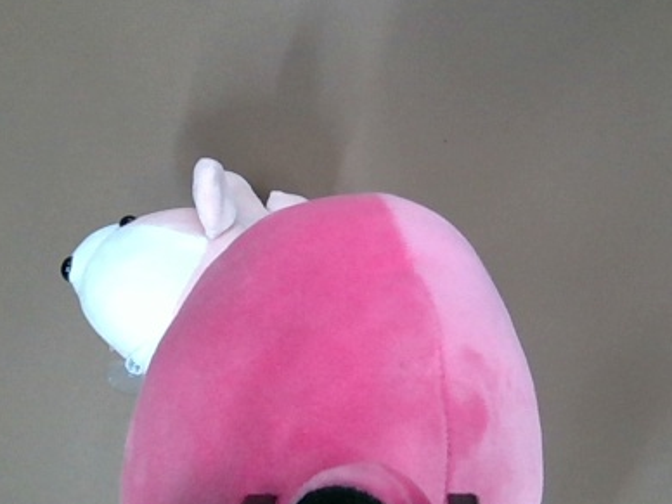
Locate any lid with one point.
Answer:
I don't see the lid anywhere in the frame.
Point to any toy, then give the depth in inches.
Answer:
348,368, 7 inches
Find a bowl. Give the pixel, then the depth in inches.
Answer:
I can't answer that: there isn't a bowl in the photo.
